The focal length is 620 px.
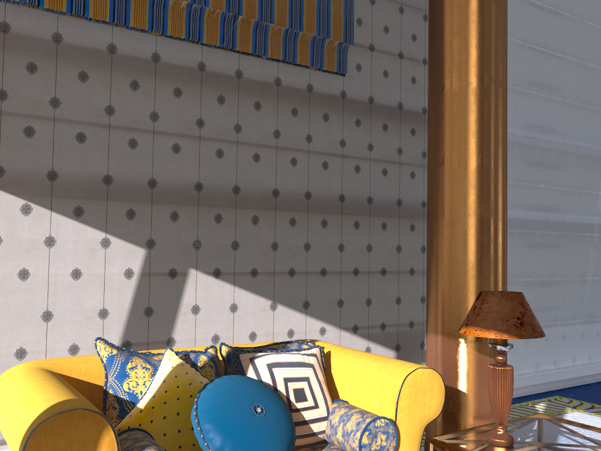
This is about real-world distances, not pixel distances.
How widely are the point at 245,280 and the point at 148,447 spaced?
2.56 metres

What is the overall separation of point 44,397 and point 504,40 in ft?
10.5

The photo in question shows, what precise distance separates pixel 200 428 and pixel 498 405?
5.23ft

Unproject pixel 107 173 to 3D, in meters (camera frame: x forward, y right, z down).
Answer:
(4.26, -1.30, -0.35)

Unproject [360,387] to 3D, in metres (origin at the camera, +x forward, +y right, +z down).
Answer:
(3.01, 0.29, 0.79)

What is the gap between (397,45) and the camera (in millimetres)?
5730

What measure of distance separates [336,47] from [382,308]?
231cm

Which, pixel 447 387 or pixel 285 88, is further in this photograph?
pixel 285 88

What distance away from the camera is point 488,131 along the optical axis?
370 centimetres

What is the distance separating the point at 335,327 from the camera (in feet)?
17.3

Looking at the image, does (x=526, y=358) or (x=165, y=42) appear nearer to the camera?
(x=165, y=42)

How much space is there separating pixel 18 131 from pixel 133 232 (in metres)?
0.96

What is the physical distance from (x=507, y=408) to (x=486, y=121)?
65.6 inches

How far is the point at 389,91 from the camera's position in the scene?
18.6 feet

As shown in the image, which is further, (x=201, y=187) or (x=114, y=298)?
(x=201, y=187)

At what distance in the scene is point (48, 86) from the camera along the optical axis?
408cm

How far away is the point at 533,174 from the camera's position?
6.53m

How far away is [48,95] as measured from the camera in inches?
160

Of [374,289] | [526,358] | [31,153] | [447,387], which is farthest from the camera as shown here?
[526,358]

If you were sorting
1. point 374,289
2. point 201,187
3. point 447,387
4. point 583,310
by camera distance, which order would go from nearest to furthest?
point 447,387 < point 201,187 < point 374,289 < point 583,310

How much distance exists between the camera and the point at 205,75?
4675 mm

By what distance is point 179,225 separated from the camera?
453 centimetres

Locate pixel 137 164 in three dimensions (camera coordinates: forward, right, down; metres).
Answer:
(4.37, -1.14, -0.42)
